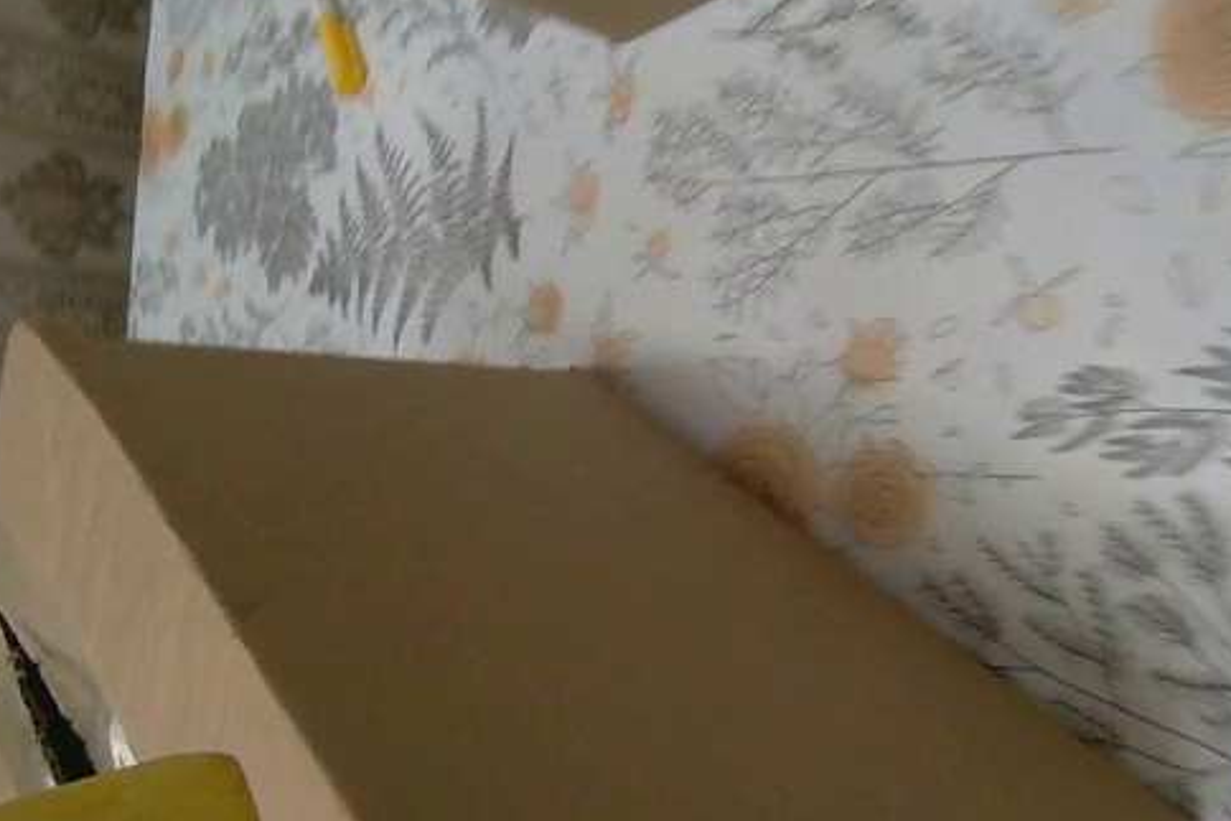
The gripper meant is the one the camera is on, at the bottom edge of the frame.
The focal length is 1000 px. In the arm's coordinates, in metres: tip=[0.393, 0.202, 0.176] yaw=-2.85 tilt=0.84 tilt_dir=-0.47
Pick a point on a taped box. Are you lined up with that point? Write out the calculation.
Taped box: at (593, 748)
Where the gripper would land if it went straight down: (1210, 628)
Gap right in the image ≈ -0.063 m
Gap up in the image ≈ -0.010 m
Image right, in the arm's axes = (cos(yaw), sin(yaw)) = (cos(-2.85), sin(-2.85)) = (-0.958, -0.287)
Image up, in the arm's axes = (-sin(yaw), cos(yaw)) = (0.287, -0.958)
Move = gap right * image right + gap up * image up = -0.063 * (-0.958, -0.287) + (-0.010) * (0.287, -0.958) = (0.057, 0.028) m
Target = tip + move = (0.393, 0.202) + (0.057, 0.028) = (0.450, 0.230) m
Distance to move = sqrt(0.057^2 + 0.028^2) = 0.064 m
Lined up (within 0.02 m)? 0.064 >= 0.02, so no
